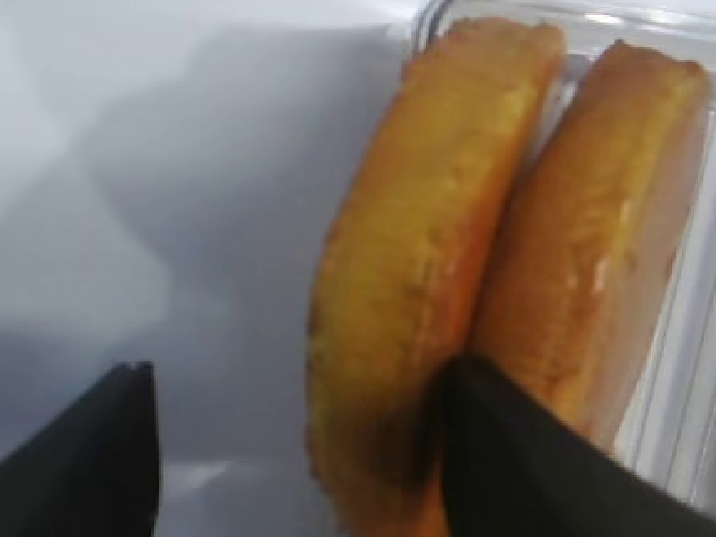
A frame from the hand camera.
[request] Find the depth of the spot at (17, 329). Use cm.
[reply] 19 centimeters
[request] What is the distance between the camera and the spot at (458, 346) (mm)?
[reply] 126 millimeters
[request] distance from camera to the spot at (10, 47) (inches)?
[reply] 7 inches
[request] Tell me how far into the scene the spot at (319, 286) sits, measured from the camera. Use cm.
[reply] 12 centimeters
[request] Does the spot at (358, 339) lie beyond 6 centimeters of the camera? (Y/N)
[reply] Y
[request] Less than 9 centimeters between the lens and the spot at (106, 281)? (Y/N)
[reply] N
